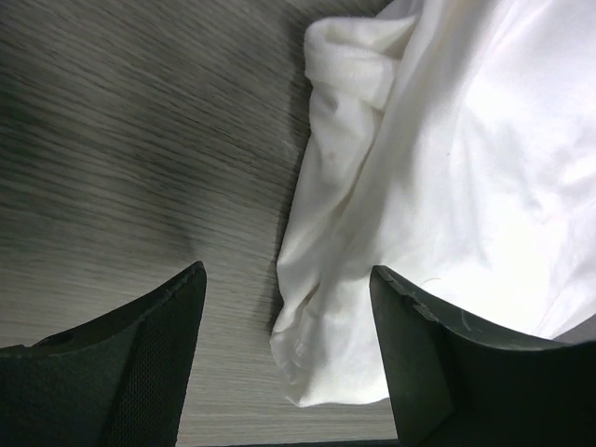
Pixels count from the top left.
1. Guess how far point (223, 308) is from the lens. I need it in centimetres.
It's about 17.7 centimetres away.
2. Guess how far point (88, 384) is from the lens. I need it in centimetres.
It's about 6.2 centimetres away.
3. Guess how far point (234, 294) is from the lens. I need it in centimetres.
It's about 17.5 centimetres away.
4. Guess how far point (258, 260) is from the lens. I need it in centimetres.
It's about 17.0 centimetres away.
5. Guess how far point (516, 132) is from the lens. I need it in centimetres.
It's about 15.5 centimetres away.
6. Guess how far point (406, 394) is from the lens. I need it in centimetres.
It's about 10.4 centimetres away.
7. Give the depth of point (160, 302) relative to the camera. I need it in centimetres.
The camera is 10.0 centimetres from point (160, 302).
